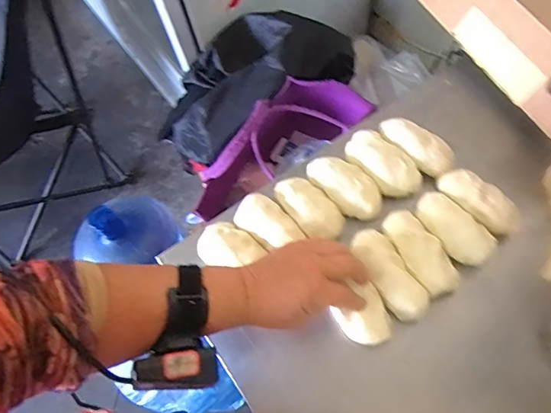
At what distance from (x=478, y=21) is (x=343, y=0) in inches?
26.49

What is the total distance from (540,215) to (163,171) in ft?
4.078

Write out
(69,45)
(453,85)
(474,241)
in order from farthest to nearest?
(69,45)
(453,85)
(474,241)

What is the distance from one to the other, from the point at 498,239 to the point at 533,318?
9.8cm

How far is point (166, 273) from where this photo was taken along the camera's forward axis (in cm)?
40.3

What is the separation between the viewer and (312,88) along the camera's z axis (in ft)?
2.675

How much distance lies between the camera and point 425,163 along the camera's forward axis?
0.526m

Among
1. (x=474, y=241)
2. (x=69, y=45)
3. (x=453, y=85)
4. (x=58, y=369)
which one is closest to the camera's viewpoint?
(x=58, y=369)

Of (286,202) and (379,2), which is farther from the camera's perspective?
(379,2)

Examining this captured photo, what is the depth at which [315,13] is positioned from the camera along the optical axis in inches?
45.68

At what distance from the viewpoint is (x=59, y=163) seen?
1350 millimetres

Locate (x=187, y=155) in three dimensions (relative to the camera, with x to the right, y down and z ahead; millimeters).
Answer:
(-170, -98, 889)

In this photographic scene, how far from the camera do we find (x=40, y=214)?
1.400 metres

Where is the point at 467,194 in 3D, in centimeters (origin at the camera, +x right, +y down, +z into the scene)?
(21.4, -1.3, 49.1)

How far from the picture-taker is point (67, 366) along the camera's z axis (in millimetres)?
349

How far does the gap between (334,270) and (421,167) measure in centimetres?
18.9

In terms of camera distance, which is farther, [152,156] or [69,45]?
[69,45]

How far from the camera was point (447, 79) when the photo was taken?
60.1 cm

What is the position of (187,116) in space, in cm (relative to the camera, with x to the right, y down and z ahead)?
(-17.3, -17.8, 90.5)

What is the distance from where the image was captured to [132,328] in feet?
1.221

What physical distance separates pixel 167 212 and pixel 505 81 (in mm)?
782

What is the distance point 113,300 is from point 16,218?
46.74 inches

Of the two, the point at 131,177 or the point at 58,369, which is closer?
the point at 58,369
